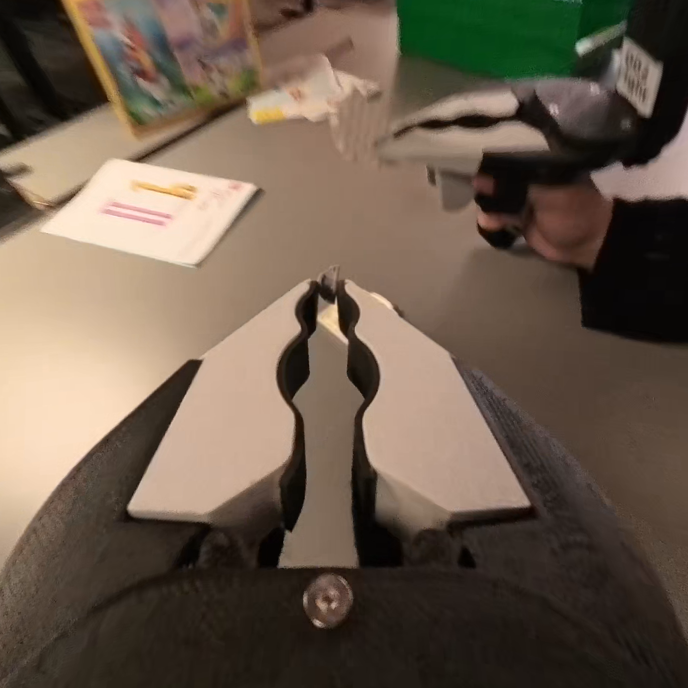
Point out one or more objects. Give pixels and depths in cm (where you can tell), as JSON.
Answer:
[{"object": "blurred plate", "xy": [359, 128], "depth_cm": 23.9}, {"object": "cream plate", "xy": [329, 320]}, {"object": "grey table", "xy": [7, 365], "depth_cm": 28.9}]

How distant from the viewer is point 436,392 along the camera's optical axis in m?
0.088

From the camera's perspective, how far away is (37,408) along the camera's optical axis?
0.880 feet

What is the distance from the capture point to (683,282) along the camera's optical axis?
272mm

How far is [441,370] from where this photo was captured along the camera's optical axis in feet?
0.309

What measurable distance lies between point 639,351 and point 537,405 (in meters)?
0.089

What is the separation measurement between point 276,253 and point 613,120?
0.256m

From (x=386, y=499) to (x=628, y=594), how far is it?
35mm

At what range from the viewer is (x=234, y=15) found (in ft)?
1.522

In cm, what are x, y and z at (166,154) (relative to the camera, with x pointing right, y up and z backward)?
(-21.1, 22.8, -46.4)

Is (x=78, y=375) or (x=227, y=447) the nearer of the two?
(x=227, y=447)

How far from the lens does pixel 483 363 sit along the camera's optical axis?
0.280 meters

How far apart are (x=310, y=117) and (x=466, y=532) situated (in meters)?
0.546

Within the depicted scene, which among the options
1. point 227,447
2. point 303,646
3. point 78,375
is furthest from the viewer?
point 78,375

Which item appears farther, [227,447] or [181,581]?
[227,447]

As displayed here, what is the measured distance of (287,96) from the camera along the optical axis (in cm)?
53.9

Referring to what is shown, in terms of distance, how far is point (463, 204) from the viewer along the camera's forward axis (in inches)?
11.23

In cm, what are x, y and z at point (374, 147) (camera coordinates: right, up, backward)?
(1.9, 12.6, -25.0)
